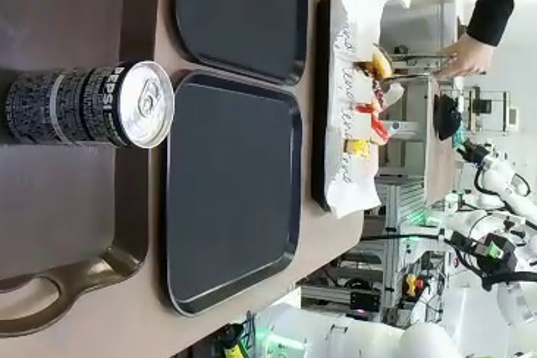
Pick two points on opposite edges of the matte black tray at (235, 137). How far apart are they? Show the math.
Real span ≈ 26.7 cm
Opposite edges: (229, 296), (234, 79)
Span in the image = √((234 - 229)² + (296 - 79)²) = 217 px
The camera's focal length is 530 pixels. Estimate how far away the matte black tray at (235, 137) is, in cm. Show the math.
Distance = focal length × real span / span in the image = 530 × 26.7 / 217 = 65.2 cm
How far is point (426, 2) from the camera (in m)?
4.187
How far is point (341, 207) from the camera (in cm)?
92.9
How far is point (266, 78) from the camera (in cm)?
69.7
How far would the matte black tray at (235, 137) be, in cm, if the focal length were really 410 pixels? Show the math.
Distance = focal length × real span / span in the image = 410 × 26.7 / 217 = 50.4 cm
